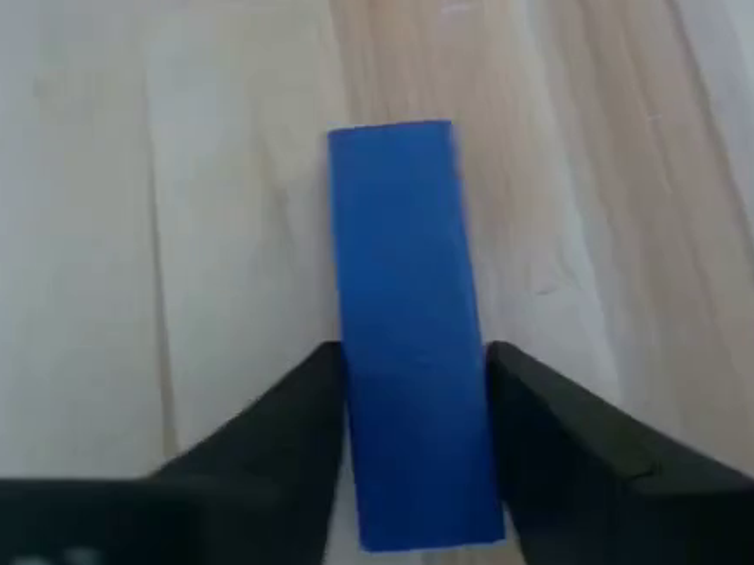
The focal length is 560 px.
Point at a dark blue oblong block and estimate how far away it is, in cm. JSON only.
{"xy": [421, 443], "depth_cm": 9.1}
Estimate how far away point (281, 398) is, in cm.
8.1
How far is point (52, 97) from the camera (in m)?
0.114
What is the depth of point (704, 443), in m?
0.098
